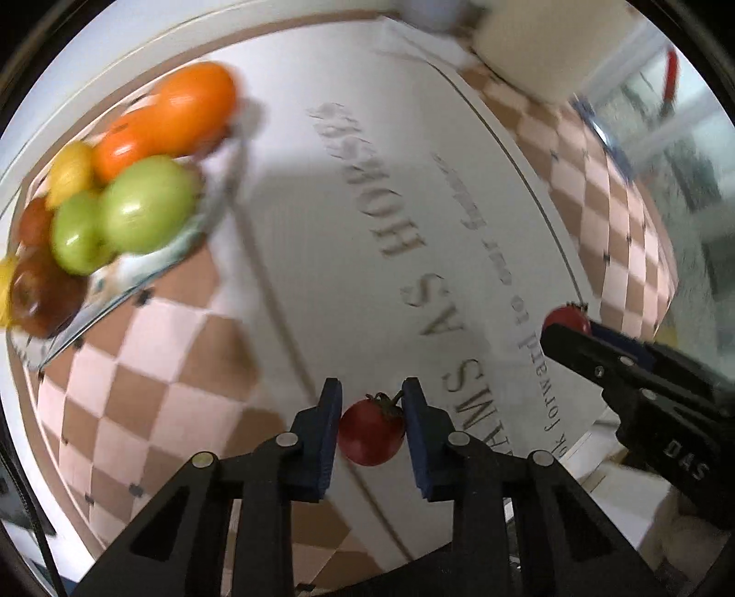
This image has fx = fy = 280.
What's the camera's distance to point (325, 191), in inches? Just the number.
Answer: 7.4
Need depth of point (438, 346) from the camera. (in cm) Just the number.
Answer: 18.8
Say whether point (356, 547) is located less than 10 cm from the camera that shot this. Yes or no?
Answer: No.
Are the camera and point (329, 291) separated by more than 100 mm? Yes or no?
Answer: Yes.
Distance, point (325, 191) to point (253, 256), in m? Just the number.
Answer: 0.069
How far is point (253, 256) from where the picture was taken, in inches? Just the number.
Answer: 6.9
